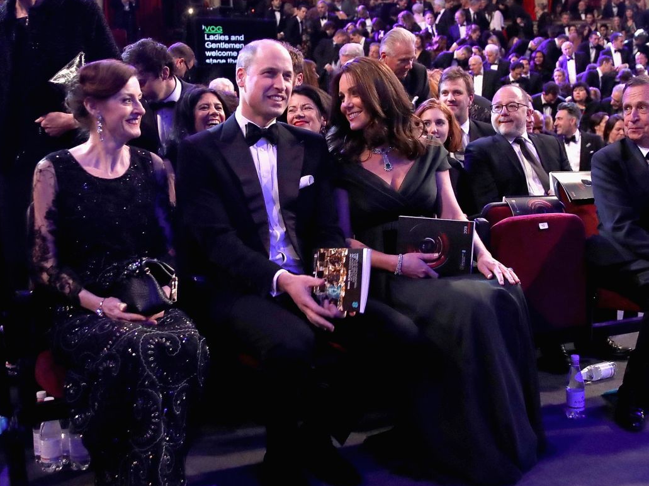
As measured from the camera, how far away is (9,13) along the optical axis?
2955 mm

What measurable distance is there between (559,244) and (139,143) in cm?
174

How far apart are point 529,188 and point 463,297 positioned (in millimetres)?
1599

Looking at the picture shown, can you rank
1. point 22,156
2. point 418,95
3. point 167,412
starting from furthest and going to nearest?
point 418,95
point 22,156
point 167,412

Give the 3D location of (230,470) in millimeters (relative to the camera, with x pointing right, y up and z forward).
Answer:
(-313, -760, 2970)

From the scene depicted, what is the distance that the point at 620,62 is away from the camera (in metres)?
12.4

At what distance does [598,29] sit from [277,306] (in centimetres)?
1369

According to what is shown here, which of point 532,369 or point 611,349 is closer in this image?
point 532,369

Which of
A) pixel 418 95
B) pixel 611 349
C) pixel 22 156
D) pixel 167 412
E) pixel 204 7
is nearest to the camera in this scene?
pixel 167 412

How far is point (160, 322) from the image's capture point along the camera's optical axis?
269 cm

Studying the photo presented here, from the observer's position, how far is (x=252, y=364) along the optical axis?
278 cm

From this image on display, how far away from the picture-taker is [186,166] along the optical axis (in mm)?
2933

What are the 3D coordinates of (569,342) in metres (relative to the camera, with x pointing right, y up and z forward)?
(1.01, -0.41, 3.62)

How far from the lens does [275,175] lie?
2984 mm

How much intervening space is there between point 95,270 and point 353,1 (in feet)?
48.7

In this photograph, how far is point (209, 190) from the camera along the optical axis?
2912 millimetres

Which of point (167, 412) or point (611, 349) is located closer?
point (167, 412)

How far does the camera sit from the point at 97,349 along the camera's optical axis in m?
2.54

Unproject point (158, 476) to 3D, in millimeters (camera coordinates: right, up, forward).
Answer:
(-470, -662, 2528)

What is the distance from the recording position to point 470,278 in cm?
297

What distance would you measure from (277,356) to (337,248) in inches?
16.1

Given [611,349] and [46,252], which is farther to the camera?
[611,349]

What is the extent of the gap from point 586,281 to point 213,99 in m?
1.80
